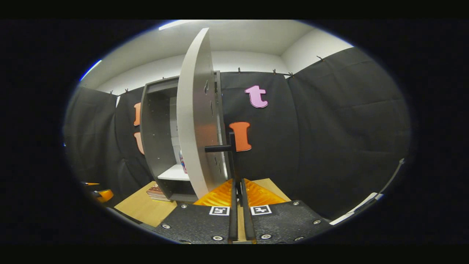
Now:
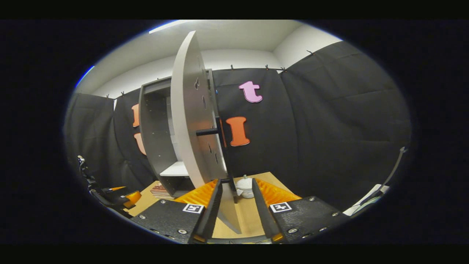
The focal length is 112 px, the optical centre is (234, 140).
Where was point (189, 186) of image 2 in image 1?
[187, 190]
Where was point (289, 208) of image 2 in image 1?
on the gripper
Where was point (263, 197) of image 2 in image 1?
on the gripper
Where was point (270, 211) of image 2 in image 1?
on the gripper
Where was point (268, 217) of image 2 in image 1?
on the gripper
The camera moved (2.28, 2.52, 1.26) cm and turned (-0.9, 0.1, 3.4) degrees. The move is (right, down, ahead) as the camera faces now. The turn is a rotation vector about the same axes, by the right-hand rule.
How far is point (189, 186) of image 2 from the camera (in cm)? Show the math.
Same point in image 1: (187, 190)
Lens distortion: too large to triangulate
Depth by eye ≈ 70.2 cm
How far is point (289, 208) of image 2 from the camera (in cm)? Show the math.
Same point in image 1: it moves with the camera, so can't triangulate
Depth by eye ≈ 5.9 cm
